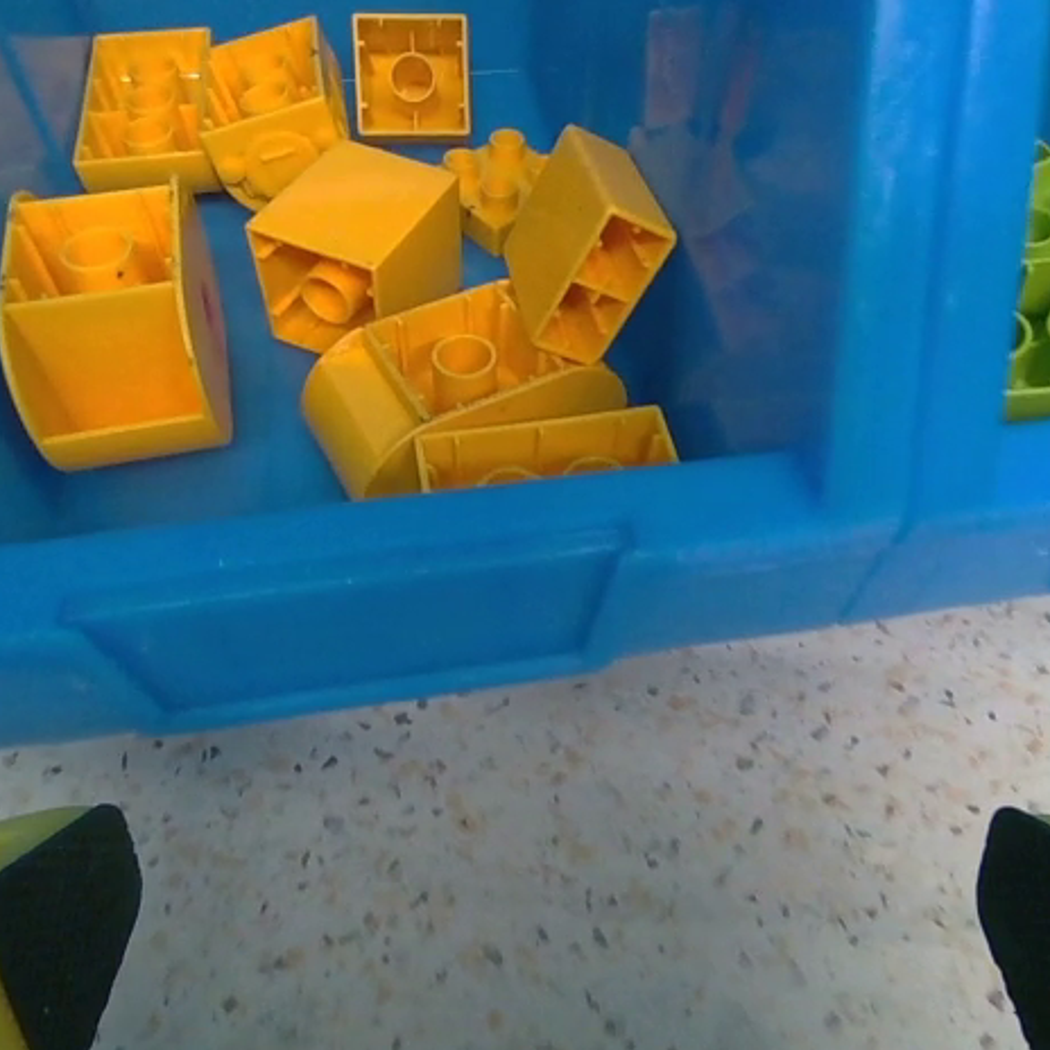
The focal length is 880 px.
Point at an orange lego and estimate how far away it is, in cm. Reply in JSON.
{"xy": [356, 245], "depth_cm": 18.3}
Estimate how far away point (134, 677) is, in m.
0.123
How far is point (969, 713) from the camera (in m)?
0.166
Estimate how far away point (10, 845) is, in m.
0.079
